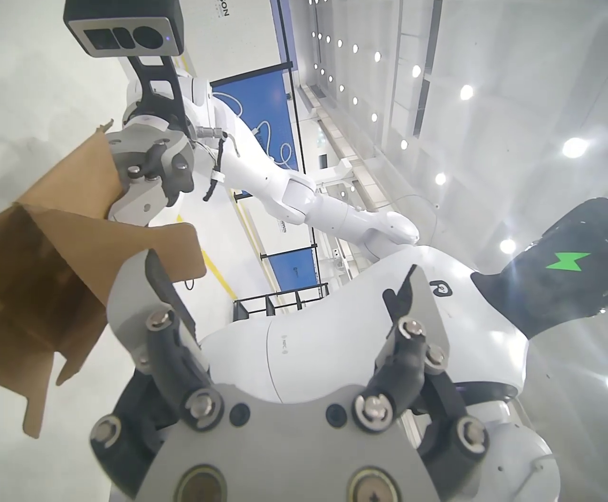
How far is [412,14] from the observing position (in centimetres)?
374.1

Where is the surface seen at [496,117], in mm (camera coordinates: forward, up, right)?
(3228, 2108, 3164)

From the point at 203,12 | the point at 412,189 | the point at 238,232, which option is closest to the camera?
the point at 203,12

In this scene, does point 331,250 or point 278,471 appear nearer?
point 278,471

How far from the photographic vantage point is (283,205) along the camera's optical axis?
19.56 inches

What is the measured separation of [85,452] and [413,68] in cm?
609.2

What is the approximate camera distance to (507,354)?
1.053 feet

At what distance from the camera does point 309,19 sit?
17.616 feet

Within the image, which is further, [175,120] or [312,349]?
[312,349]

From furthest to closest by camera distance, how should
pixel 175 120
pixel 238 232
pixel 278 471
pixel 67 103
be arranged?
pixel 238 232 > pixel 67 103 > pixel 175 120 > pixel 278 471

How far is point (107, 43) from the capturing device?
0.131 m

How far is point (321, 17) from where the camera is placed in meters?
5.351

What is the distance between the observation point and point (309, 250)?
4.329 metres

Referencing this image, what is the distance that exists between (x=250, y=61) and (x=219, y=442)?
3.159m

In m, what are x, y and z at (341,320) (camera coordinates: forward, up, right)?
(0.434, -0.125, 0.098)

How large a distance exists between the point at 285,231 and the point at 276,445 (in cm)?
421.1

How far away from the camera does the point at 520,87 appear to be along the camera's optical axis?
2804mm

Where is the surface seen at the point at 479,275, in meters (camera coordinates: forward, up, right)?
(0.408, -0.037, 0.351)

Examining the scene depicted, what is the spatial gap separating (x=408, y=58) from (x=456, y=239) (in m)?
3.685

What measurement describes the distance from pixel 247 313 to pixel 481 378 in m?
2.629

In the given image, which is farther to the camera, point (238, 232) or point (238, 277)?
point (238, 232)

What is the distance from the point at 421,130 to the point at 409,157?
612mm

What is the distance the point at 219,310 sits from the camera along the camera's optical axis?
87.45 inches
